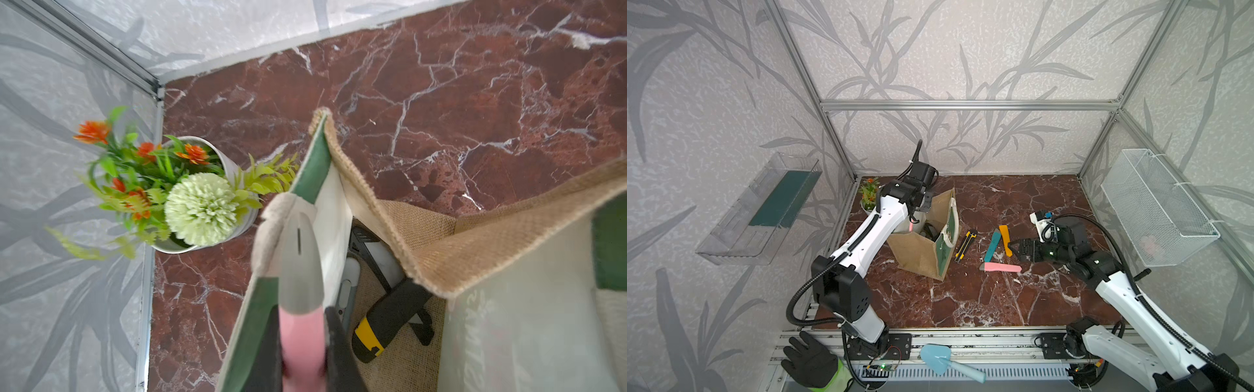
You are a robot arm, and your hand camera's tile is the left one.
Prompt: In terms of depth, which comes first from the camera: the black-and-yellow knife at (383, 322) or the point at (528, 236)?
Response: point at (528, 236)

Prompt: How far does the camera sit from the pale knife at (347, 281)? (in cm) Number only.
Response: 28.5

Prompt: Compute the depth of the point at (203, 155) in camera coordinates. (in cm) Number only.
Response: 25.4

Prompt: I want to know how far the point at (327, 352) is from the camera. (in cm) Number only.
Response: 7.2

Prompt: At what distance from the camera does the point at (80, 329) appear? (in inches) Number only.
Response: 13.6

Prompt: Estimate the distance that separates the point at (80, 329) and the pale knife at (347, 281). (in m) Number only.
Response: 0.425

